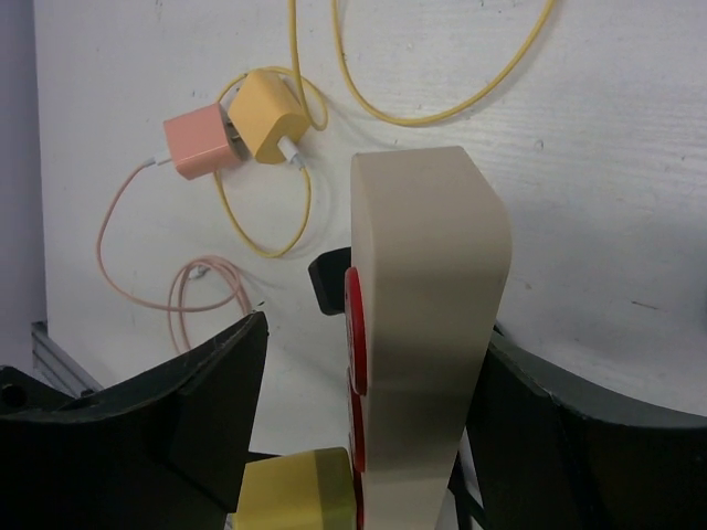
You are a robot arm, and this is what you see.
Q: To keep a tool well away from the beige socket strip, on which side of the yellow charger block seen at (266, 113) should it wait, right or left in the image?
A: left
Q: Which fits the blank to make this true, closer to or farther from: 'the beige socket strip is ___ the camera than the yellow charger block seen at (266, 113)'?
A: closer to
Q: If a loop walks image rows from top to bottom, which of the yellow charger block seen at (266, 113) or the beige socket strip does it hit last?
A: the beige socket strip
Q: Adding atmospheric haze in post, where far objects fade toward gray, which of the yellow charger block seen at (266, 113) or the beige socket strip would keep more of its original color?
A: the beige socket strip
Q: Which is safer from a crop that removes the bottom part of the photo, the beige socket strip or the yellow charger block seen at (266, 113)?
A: the yellow charger block
